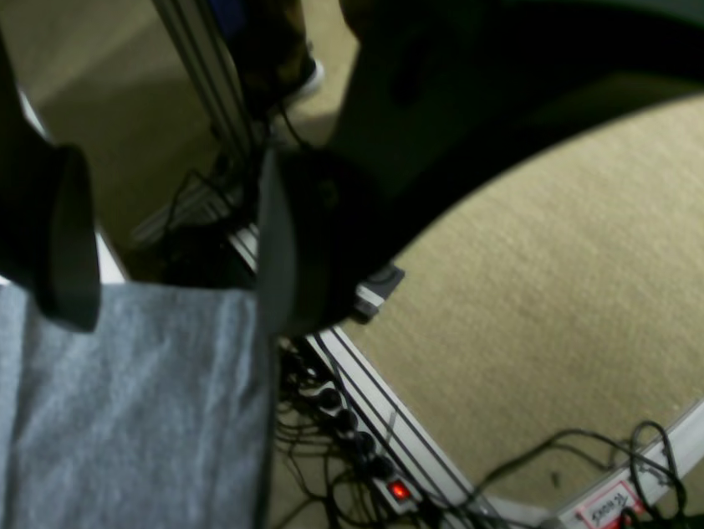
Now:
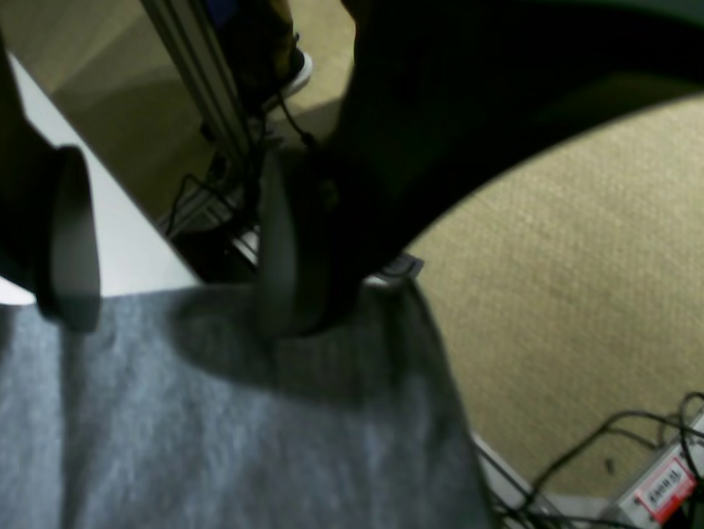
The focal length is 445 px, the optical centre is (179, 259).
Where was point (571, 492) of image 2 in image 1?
[513, 498]
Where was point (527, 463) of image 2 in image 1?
[475, 466]
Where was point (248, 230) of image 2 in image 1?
[244, 228]
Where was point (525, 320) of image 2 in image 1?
[492, 335]
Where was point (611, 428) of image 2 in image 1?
[559, 443]
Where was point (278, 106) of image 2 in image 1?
[280, 113]
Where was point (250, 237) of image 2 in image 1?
[245, 235]
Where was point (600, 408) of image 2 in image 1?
[551, 423]
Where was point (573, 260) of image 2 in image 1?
[545, 283]
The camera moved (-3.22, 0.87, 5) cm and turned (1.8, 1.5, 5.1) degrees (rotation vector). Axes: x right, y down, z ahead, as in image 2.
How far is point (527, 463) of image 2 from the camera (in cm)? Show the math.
Same point in image 1: (475, 466)
Lens distortion: small
Without the rotation = (475, 466) rotated by (-1.8, -1.5, -5.1) degrees = (480, 453)
Parallax in x = 480 - 527 = -47 px
Pixels from centre = 480 - 179 = 301 px
Depth = (focal length * move right - pixels from centre * move ahead) / parallax = (445 * (-3.22) - 301 * 5) / (-47) = (-1432.9 - 1505) / (-47) = -2937.9 / (-47) = 62.5 cm
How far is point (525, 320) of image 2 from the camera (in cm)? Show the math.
Same point in image 1: (492, 335)
Lens distortion: too large to triangulate
Depth: about 69.0 cm
